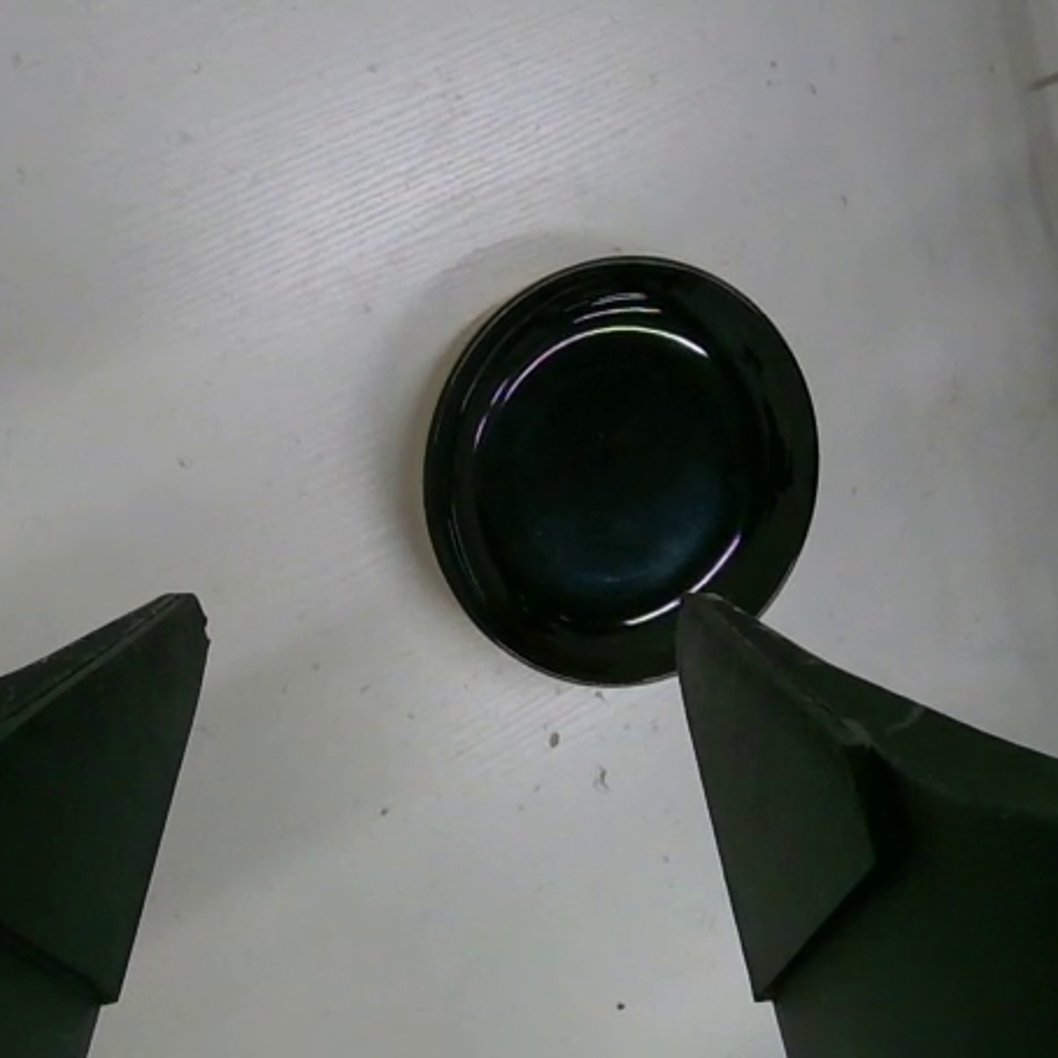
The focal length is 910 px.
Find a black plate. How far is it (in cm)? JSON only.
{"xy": [626, 442], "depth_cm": 32.5}
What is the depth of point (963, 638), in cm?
40.3
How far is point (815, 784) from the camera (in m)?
0.089
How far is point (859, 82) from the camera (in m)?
0.352
